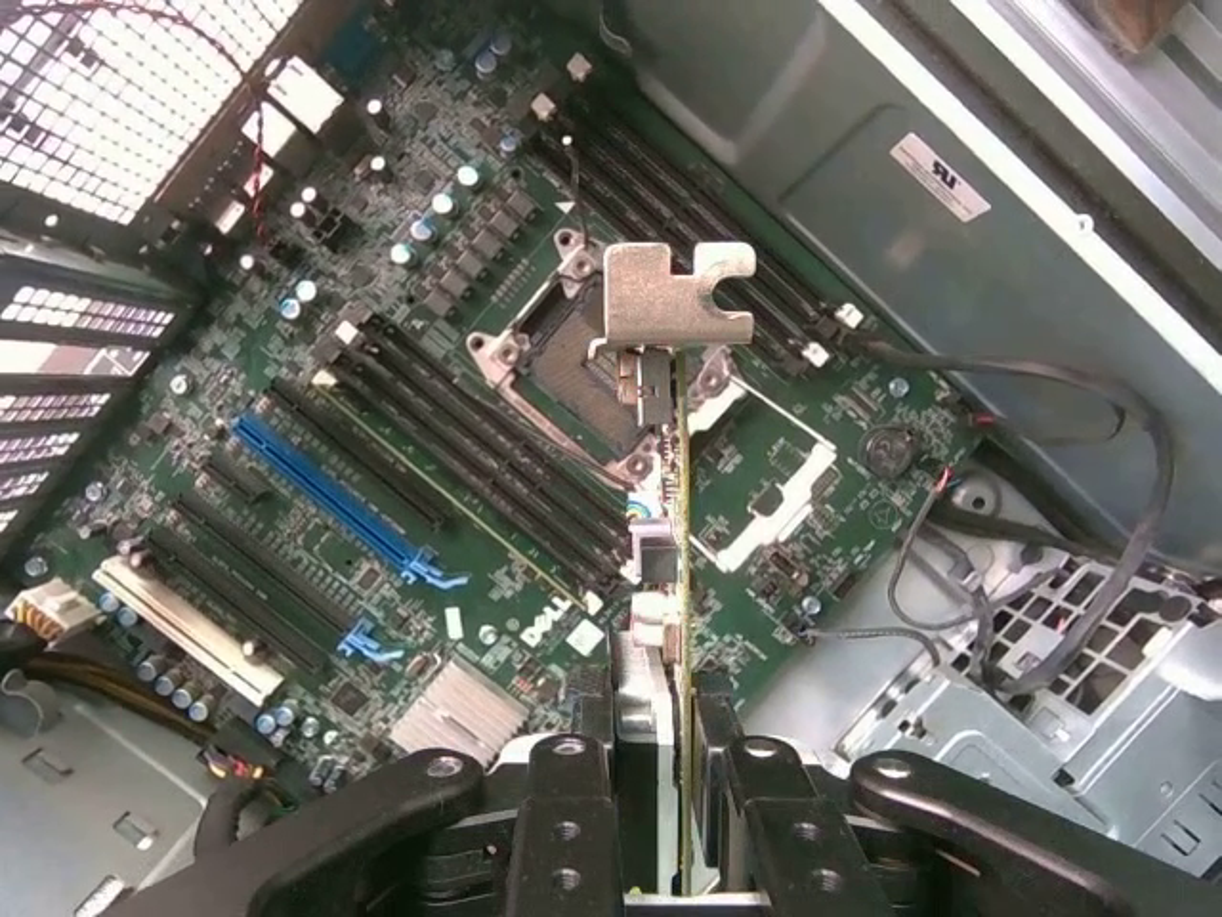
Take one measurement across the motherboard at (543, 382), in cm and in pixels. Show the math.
Real size ≈ 30.7 cm
Opposite edges: (261, 738), (715, 166)
Size in the image = √((715 − 261)² + (738 − 166)²) = 730 px
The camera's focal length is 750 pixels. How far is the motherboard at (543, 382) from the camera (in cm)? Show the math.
Depth = focal length × real size ÷ size in the image = 750 × 30.7 ÷ 730 = 31.5 cm
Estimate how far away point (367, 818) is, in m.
0.090
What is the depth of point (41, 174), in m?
0.218
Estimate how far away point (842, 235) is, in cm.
28.3
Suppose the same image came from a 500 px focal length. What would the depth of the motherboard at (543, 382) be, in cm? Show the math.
Depth = focal length × real size ÷ size in the image = 500 × 30.7 ÷ 730 = 21.0 cm
